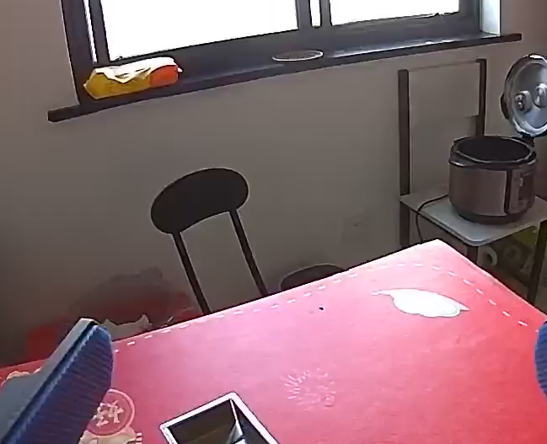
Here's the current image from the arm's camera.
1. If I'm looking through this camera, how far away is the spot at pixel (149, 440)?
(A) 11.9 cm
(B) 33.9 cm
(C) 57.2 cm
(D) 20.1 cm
C
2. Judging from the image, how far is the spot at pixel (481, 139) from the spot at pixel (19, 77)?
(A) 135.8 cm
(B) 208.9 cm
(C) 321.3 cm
A
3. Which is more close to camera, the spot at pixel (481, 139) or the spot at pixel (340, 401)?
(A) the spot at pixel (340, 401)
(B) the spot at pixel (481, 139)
A
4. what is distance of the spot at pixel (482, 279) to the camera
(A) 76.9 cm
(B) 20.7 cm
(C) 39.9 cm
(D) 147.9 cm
A
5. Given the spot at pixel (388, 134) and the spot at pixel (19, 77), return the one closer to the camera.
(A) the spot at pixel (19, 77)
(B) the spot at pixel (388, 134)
A
